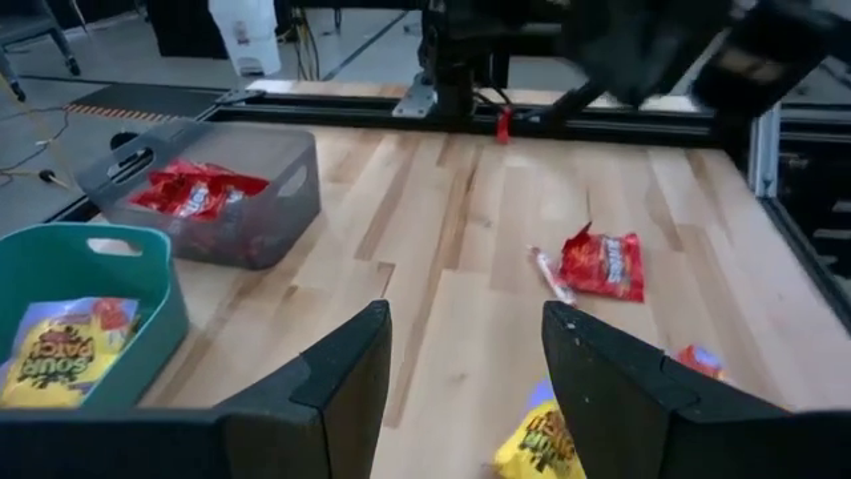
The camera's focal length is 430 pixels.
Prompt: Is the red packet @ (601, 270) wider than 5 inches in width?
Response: no

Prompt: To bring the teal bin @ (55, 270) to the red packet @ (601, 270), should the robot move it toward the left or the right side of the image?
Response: right

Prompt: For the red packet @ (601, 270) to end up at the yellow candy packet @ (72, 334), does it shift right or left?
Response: left

